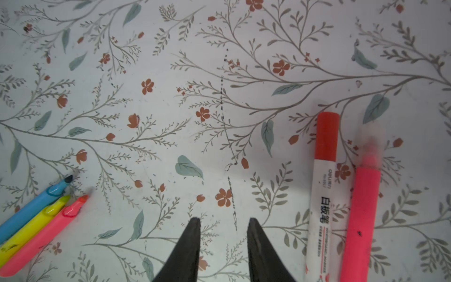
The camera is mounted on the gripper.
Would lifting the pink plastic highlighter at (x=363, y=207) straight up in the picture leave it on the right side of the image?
Yes.
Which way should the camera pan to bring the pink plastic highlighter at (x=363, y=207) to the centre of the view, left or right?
Right.
